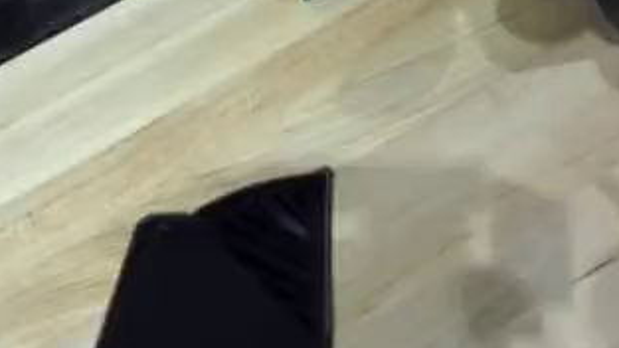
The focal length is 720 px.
camera range to point x=226, y=117 = 48.1cm
distance camera to point x=46, y=107 = 48.7cm
point x=46, y=107 to point x=115, y=159 straight line = 6.0cm
est. distance point x=453, y=169 to point x=519, y=22 = 11.2cm
distance camera to point x=517, y=204 = 46.3cm
sensor-to-point x=115, y=159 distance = 47.9cm
